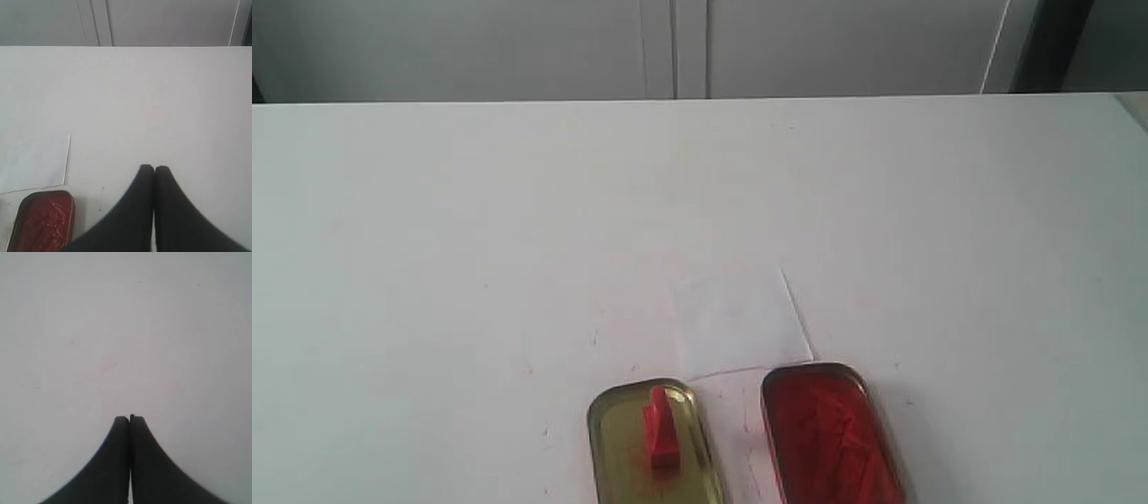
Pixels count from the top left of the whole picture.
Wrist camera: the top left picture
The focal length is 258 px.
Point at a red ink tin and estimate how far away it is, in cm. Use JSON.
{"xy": [42, 222], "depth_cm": 40.2}
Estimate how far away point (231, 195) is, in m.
0.417
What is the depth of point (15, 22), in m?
0.771
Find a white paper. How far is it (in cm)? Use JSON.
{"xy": [35, 163], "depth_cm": 48.0}
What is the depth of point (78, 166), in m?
0.471
